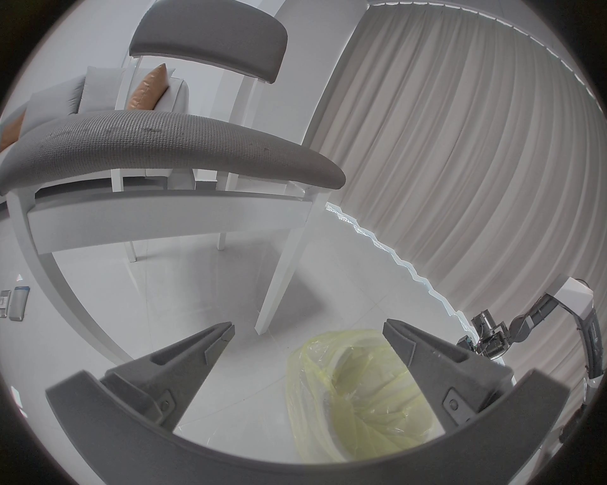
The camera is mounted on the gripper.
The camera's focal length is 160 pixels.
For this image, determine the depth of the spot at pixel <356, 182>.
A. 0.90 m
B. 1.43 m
B

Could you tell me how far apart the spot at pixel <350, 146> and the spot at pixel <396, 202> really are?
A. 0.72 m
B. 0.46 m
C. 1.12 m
A

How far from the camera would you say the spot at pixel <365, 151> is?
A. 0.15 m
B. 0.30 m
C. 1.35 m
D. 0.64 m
C

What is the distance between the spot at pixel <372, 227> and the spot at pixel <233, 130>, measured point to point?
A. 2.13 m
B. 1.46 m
B

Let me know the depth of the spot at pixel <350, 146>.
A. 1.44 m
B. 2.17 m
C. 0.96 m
A

